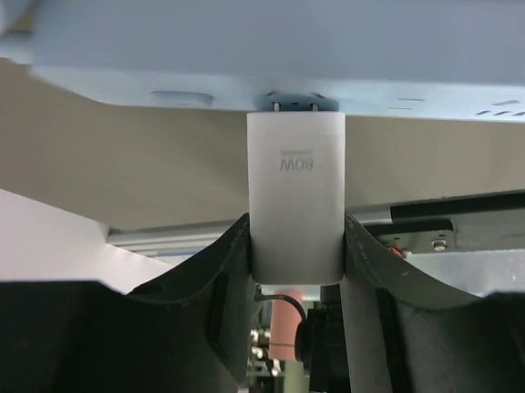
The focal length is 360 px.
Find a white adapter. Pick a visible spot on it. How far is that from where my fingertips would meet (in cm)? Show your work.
Where the fingertips would meet: at (297, 221), depth ≈ 14.9 cm
White adapter: at (295, 147), depth ≈ 11.8 cm
Forward = object depth − fingertip depth = 11.8 − 14.9 = -3.1 cm
Right of the fingertips ≈ -0.1 cm
Down from the fingertips ≈ -2.8 cm
Straight-line distance = √(forward² + right² + down²) = √((-3.1)² + (-0.1)² + (-2.8)²) = 4.2 cm
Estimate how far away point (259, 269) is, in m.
0.124
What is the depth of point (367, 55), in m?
0.090
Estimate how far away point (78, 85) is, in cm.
10.2
